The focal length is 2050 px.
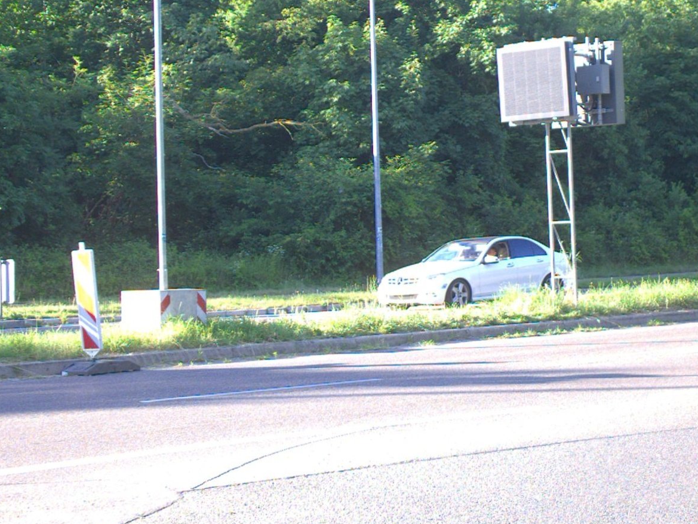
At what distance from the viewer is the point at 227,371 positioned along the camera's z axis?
21.1 m

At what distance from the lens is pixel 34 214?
49946mm

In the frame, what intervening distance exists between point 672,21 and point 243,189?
61.6 feet

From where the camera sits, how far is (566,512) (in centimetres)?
1061

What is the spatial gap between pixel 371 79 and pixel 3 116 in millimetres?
12270

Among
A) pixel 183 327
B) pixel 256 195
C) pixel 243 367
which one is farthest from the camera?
pixel 256 195

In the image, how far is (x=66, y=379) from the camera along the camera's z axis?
20.6 m

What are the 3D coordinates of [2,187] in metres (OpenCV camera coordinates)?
(-8.31, -1.76, 49.03)

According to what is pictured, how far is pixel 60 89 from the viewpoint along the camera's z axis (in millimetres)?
52737

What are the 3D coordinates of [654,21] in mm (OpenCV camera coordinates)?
(10320, -8038, 68933)

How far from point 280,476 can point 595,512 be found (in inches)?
84.6

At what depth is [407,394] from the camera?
1798 cm

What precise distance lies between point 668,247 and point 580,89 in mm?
34332

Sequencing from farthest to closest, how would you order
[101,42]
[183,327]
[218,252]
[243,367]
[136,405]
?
[101,42] → [218,252] → [183,327] → [243,367] → [136,405]

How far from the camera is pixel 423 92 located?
190 feet

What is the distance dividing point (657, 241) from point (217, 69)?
14.2 meters

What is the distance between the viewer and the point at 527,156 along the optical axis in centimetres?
6358

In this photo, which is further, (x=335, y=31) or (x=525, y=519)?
(x=335, y=31)

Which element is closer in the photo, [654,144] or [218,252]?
[218,252]

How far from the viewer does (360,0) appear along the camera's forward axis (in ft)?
200

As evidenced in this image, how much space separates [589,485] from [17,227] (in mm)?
39674

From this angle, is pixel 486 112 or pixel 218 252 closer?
pixel 218 252

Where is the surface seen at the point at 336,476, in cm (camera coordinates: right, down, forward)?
(-7, 125, 1199)
